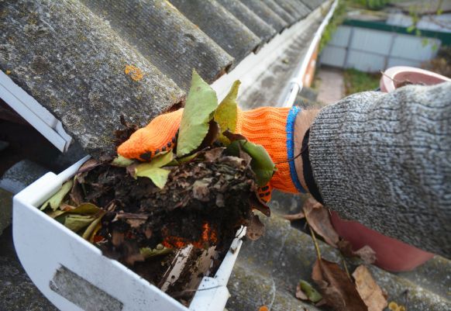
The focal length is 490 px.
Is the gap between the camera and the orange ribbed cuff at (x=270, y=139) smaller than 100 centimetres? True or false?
True.
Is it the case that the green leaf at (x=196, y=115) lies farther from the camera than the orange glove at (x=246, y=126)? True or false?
False.
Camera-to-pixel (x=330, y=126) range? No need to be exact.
44 centimetres.
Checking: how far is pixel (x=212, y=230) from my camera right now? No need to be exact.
41 centimetres.
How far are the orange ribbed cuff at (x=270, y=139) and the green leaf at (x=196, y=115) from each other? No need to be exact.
9 centimetres.
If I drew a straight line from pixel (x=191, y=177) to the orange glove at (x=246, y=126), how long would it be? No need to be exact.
12 centimetres.
